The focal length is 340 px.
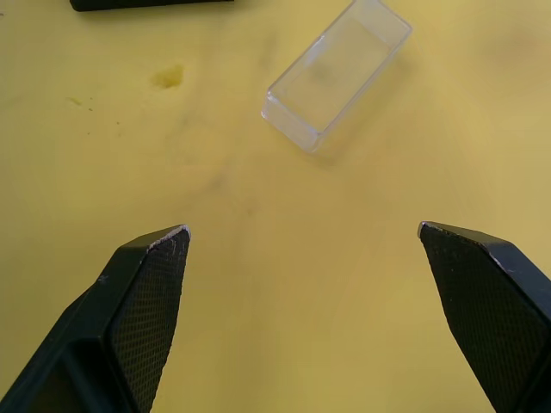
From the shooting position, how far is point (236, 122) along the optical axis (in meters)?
0.175

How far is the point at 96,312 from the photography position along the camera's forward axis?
0.059 m

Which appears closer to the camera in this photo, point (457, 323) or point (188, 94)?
point (457, 323)

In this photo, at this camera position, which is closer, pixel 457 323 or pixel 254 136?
pixel 457 323

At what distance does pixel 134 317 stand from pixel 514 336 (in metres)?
0.074

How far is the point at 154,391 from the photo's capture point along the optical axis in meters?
0.073

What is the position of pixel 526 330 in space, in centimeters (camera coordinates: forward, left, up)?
(6.1, -4.6, -2.3)

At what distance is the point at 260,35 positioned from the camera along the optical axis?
7.45 inches

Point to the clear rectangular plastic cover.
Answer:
(337, 72)

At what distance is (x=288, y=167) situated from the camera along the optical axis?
0.569 ft

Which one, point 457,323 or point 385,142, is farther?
point 385,142

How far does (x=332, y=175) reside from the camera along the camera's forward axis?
0.176 metres

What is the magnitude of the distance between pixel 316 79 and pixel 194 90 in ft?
0.221

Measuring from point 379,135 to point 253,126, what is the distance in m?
0.070

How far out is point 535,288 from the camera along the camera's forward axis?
0.063m

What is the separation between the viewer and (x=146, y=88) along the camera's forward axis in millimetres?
172

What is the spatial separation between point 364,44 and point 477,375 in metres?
0.181

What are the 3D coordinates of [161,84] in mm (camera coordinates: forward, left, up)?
(174, 60, 63)
